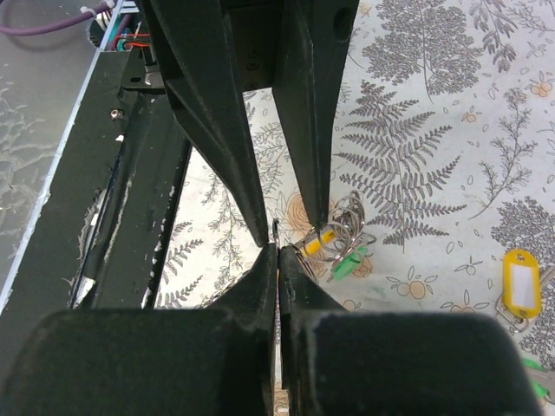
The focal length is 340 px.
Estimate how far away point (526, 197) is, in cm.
25.7
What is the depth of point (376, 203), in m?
0.269
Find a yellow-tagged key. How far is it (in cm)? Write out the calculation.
Pixel: (521, 273)
Endpoints: (522, 250), (522, 317)
Size in the image = 317 − 250 = 67 px
Real size ≈ 4.8 cm
Distance from the camera = focal length × real size / size in the image = 340 × 4.8 / 67 = 24.4 cm
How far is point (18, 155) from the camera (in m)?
0.325
